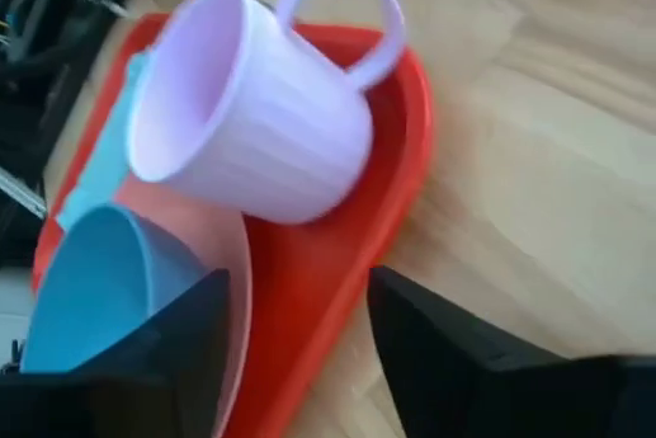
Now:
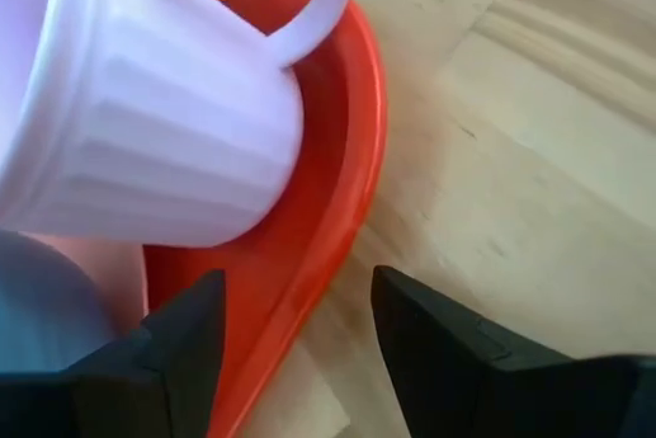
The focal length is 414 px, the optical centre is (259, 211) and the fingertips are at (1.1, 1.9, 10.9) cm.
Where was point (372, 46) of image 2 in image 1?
[422, 75]
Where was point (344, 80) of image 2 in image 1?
[402, 100]
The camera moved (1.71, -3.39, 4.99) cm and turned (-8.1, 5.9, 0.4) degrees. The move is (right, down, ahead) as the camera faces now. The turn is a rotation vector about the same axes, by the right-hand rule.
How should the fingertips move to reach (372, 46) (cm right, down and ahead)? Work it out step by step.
Match in image 1: (422, 75)
Lens distortion: small
Corrected for the turn = (422, 75) rotated by (8.1, -5.9, -0.4) degrees = (381, 12)
Parallax in y = 12 - 46 = -34 px
Pixels from centre = 12 - 211 = -199 px
Depth = (focal length * move down - pixels from centre * move ahead) / parallax = (414 * (-3.39) - (-199) * 4.99) / (-34) = (-1403.46 - (-993.01)) / (-34) = -410.45 / (-34) = 12.1 cm
Right of the camera = (x - centre x) * depth / focal length = (372 - 259) * 12.1 / 414 = 3.3 cm
Down from the camera = (y - centre y) * depth / focal length = (46 - 211) * 12.1 / 414 = -4.8 cm
From the fingertips = (right, down, depth) - fingertips = (3.3, -4.8, 12.1) - (1.1, 1.9, 10.9) = (2.2, -6.7, 1.2) cm
Between the fingers? no
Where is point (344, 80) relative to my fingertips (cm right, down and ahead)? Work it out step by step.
Match in image 1: (402, 100)
Lens distortion: small
Corrected for the turn = (402, 100) rotated by (8.1, -5.9, -0.4) degrees = (360, 38)
Parallax in y = 38 - 80 = -42 px
Pixels from centre = 38 - 211 = -173 px
Depth = (focal length * move down - pixels from centre * move ahead) / parallax = (414 * (-3.39) - (-173) * 4.99) / (-42) = (-1403.46 - (-863.27)) / (-42) = -540.19 / (-42) = 12.9 cm
Right of the camera = (x - centre x) * depth / focal length = (344 - 259) * 12.9 / 414 = 2.6 cm
Down from the camera = (y - centre y) * depth / focal length = (80 - 211) * 12.9 / 414 = -4.1 cm
From the fingertips = (right, down, depth) - fingertips = (2.6, -4.1, 12.9) - (1.1, 1.9, 10.9) = (1.5, -6.0, 2.0) cm
Between the fingers? no
